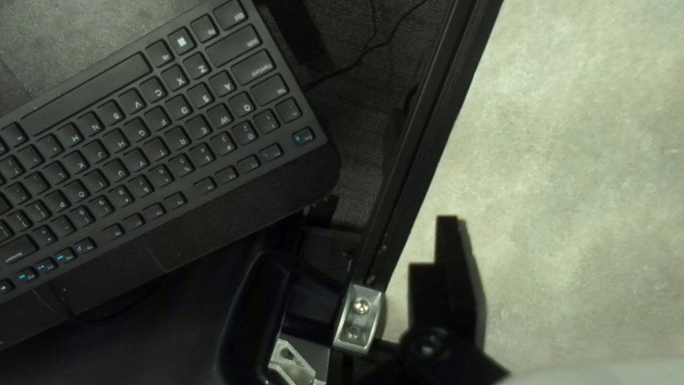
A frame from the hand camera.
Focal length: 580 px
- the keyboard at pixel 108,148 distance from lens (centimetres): 47.0
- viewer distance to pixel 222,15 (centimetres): 42.7
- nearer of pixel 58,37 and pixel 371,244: pixel 371,244
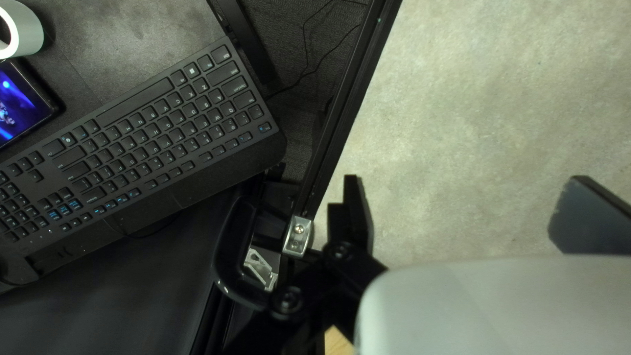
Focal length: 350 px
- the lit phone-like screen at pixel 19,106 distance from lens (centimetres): 43.7
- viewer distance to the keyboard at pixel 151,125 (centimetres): 44.5
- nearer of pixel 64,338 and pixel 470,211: pixel 470,211
